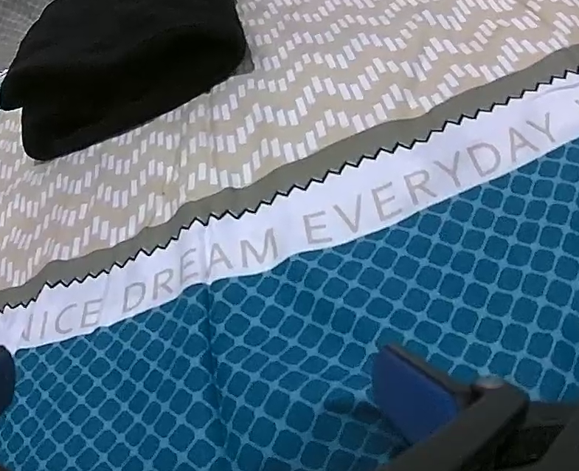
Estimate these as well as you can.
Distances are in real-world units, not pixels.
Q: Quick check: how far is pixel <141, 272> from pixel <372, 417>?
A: about 16 cm
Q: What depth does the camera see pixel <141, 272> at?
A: about 30 cm
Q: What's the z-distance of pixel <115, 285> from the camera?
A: about 30 cm
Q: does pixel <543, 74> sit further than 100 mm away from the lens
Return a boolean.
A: true
